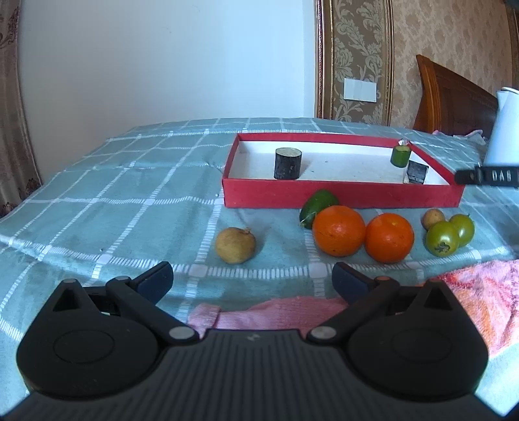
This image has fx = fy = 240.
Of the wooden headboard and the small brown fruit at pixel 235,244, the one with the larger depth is the wooden headboard.
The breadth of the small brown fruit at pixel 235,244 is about 0.031 metres.
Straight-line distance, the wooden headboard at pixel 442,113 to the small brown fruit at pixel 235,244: 1.330 metres.
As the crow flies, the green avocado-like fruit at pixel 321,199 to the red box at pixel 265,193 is 0.056 metres.
